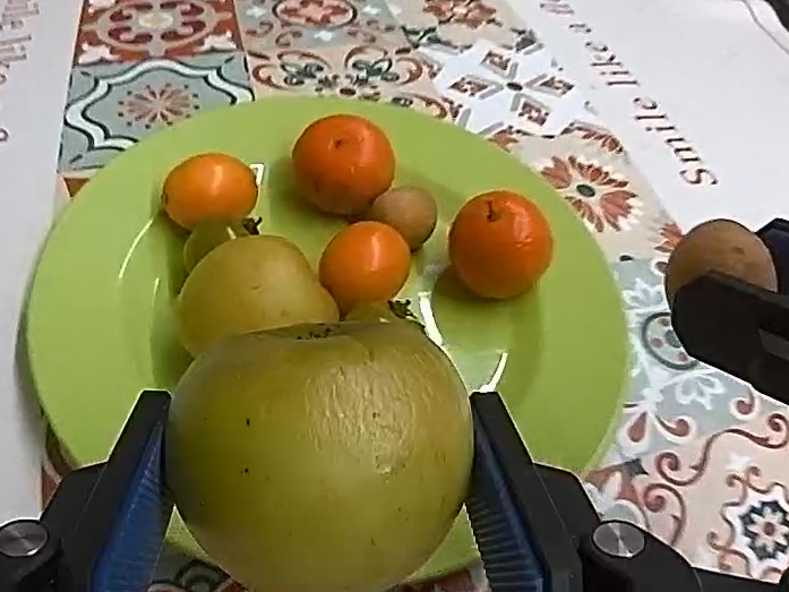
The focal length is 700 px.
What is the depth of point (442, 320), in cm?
25.6
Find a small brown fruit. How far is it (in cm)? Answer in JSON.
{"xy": [402, 213], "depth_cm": 26.5}
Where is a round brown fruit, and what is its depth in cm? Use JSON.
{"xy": [721, 259], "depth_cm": 12.1}
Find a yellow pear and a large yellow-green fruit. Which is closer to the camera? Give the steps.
Yellow pear: at (253, 293), depth ≈ 20.5 cm
Large yellow-green fruit: at (319, 458), depth ≈ 8.3 cm
Compare the depths: 8.3 < 20.5
Closer to the camera: large yellow-green fruit
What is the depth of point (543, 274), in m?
0.262
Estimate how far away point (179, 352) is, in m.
0.237
